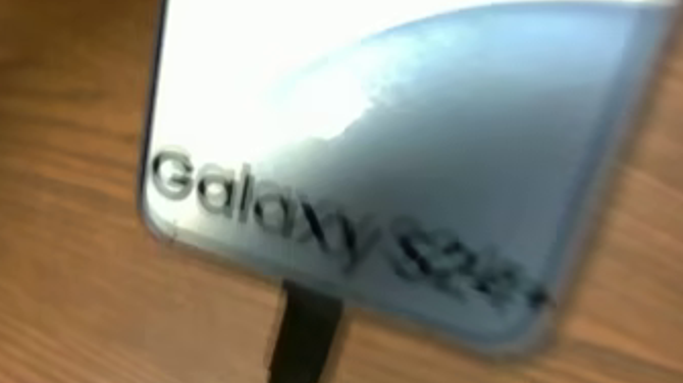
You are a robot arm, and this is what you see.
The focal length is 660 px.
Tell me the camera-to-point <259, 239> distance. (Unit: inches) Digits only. 4.5
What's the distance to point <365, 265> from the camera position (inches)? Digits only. 4.3
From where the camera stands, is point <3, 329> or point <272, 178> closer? point <272, 178>
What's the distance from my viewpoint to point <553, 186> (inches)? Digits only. 3.8
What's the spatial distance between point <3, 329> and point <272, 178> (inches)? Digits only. 12.1
